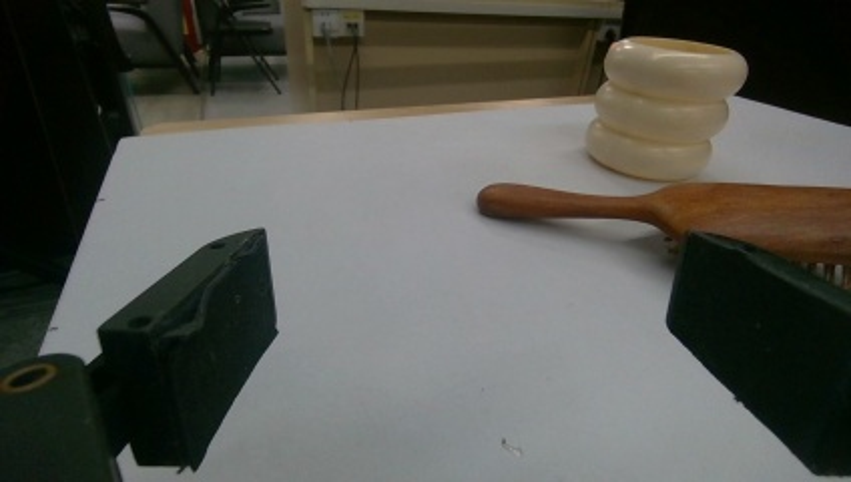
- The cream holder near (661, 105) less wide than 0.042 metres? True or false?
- false
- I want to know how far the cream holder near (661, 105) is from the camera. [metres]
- around 0.334 metres
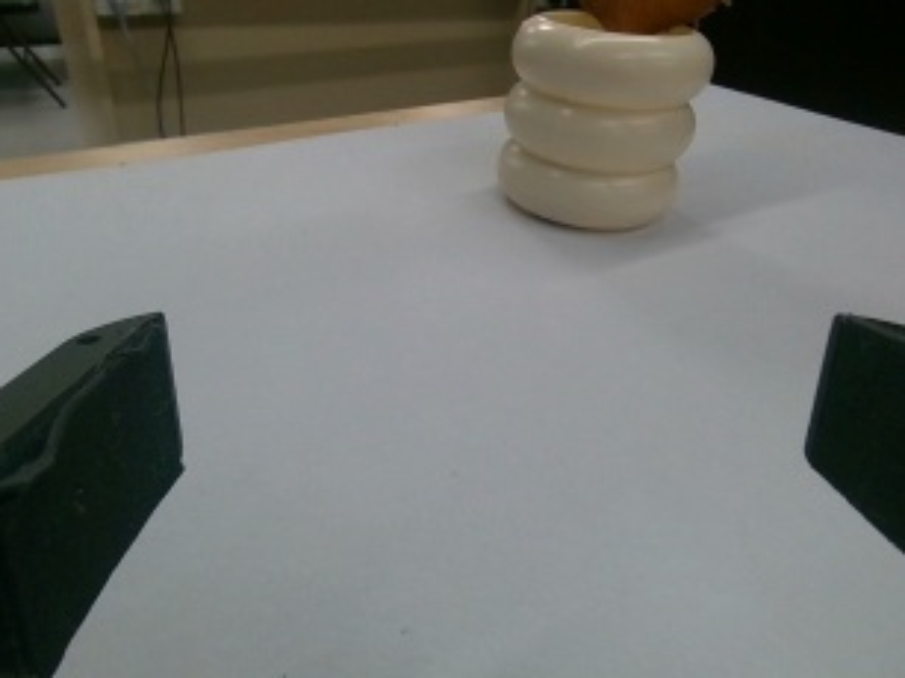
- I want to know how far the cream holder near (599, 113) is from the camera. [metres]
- around 0.318 metres
